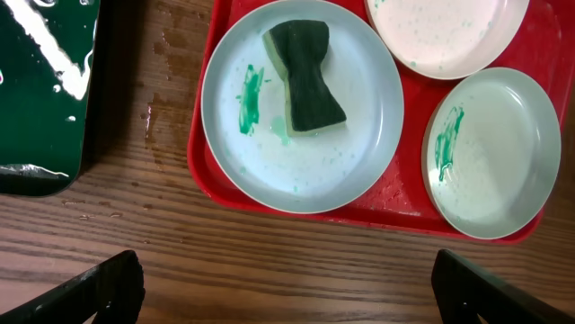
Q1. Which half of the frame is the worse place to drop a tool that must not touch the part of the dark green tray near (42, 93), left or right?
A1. Left.

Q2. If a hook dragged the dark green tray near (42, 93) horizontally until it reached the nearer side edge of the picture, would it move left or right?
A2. Left.

